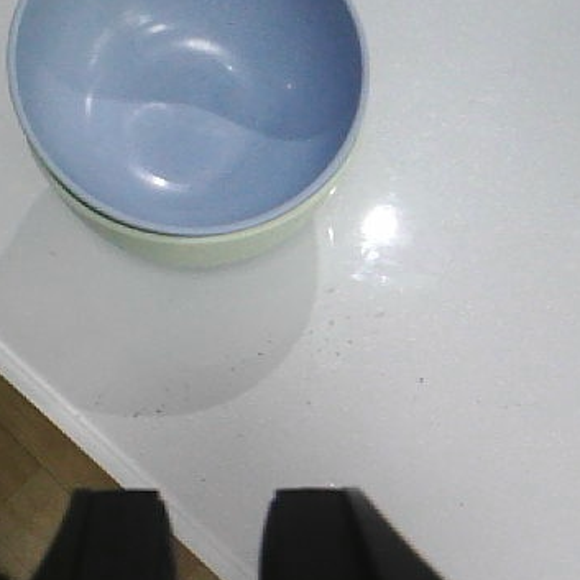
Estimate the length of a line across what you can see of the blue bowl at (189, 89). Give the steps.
Physical size ≈ 13.1 cm
Edge pixels: (12, 96), (363, 96)
Size in pixels = 363 − 12 = 351 px
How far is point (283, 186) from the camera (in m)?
0.334
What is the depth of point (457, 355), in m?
0.334
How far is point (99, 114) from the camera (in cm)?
34.6
